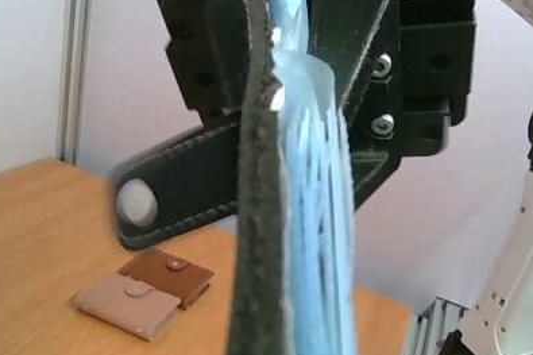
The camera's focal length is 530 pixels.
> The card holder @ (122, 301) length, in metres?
0.110 metres
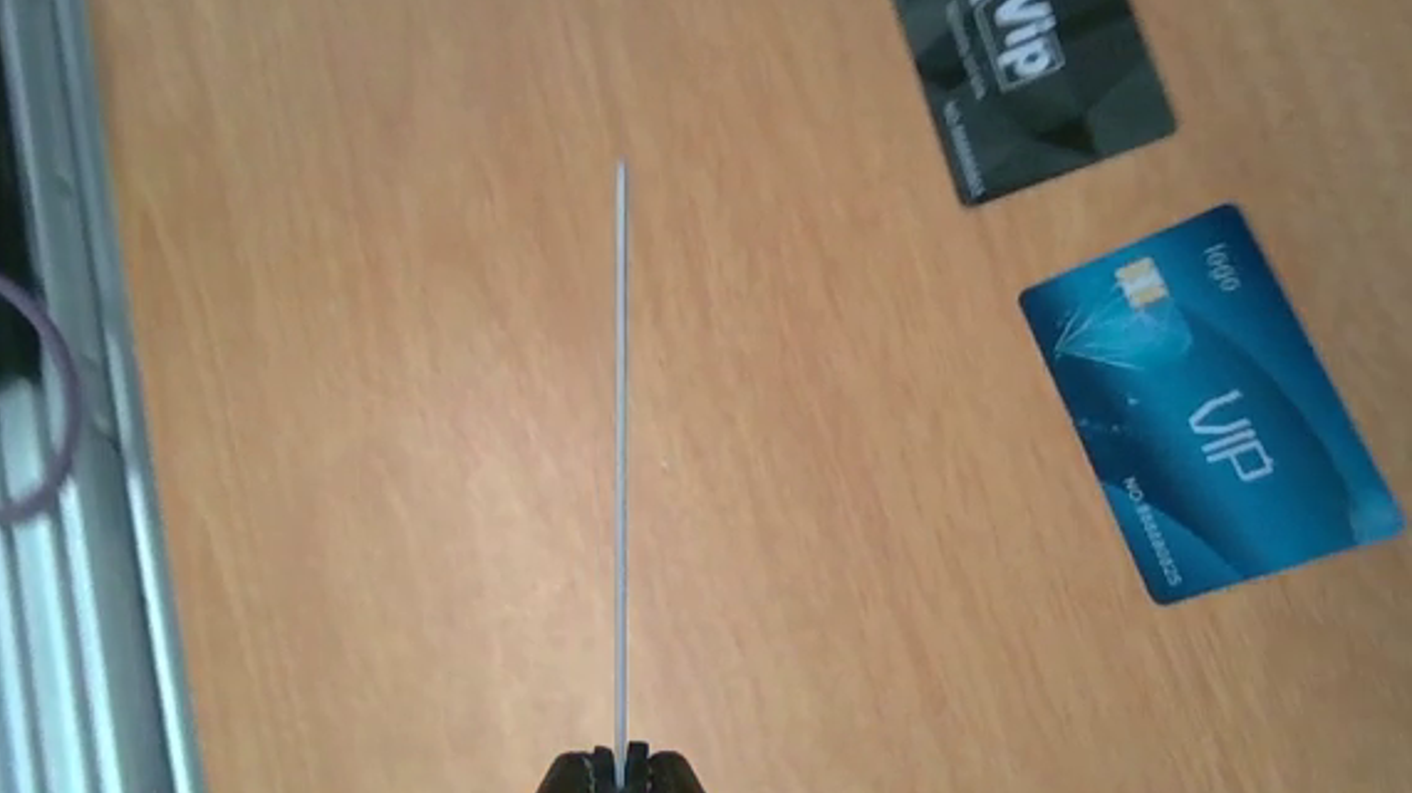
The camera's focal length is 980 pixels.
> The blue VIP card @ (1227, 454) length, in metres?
0.084 metres
